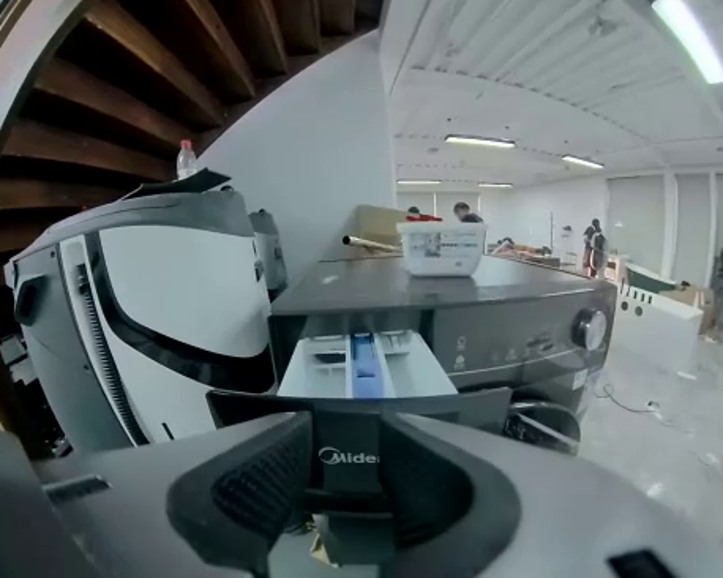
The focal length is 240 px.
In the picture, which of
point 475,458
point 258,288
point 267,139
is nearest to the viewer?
point 475,458

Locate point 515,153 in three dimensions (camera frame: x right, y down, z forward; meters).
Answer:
(3.030, -2.643, 3.945)

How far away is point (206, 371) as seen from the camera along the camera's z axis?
417mm

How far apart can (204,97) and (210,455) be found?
5.715 ft

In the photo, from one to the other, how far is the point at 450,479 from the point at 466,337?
241mm

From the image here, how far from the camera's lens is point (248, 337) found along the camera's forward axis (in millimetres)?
501

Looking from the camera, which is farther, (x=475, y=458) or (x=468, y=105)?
(x=468, y=105)

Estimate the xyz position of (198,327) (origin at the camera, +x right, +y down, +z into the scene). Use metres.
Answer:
(-0.327, 0.076, 0.411)

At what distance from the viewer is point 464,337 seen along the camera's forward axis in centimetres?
28.3

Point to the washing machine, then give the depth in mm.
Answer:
(515, 316), 288 mm

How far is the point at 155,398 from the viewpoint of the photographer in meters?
0.364

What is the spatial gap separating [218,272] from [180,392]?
0.876 feet

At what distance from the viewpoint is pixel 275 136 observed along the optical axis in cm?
143.0

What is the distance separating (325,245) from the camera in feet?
5.500

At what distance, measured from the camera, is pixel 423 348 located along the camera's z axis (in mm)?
264

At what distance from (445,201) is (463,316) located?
5.740 metres

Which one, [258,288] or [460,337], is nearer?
[460,337]

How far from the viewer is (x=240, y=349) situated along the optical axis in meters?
0.478

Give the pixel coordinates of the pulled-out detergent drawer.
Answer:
(362, 360)
